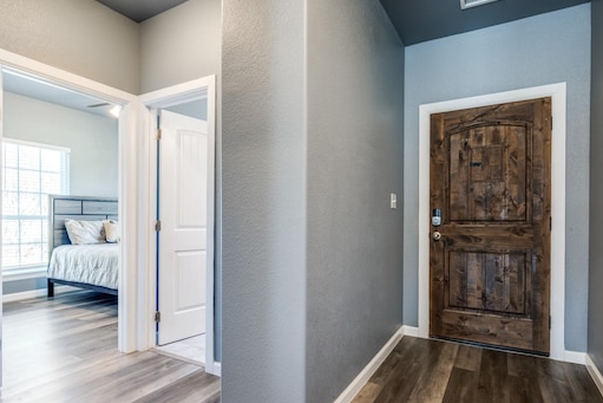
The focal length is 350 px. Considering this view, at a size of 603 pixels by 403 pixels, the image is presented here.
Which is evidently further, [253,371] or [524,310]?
[524,310]

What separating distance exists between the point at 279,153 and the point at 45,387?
2119 millimetres

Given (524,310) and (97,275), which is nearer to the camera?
(524,310)

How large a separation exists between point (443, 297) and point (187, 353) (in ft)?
7.21

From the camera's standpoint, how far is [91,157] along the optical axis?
18.4 feet

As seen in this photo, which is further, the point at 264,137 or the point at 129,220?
the point at 129,220

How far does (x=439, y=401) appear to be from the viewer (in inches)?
76.4

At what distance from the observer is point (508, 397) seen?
1964mm

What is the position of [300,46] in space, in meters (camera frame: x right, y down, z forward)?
(0.00, -0.70, 1.61)

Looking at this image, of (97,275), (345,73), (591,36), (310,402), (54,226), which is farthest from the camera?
(54,226)

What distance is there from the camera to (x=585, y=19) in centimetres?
257

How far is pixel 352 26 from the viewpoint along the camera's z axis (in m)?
2.11

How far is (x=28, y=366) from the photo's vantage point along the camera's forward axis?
96.4 inches

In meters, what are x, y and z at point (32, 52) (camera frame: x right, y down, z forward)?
(-1.71, -0.94, 2.30)

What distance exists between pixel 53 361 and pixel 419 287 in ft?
9.79

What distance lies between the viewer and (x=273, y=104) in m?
1.67

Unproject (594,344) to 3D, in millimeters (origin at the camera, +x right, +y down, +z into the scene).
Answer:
(1989, 972, 2252)

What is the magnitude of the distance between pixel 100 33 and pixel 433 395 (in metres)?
3.42

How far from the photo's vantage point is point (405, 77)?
3.23 metres

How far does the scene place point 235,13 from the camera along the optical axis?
1835 millimetres

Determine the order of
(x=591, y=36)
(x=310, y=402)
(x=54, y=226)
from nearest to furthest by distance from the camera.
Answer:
1. (x=310, y=402)
2. (x=591, y=36)
3. (x=54, y=226)

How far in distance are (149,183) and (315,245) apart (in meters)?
1.79

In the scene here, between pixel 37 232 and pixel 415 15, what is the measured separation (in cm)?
555
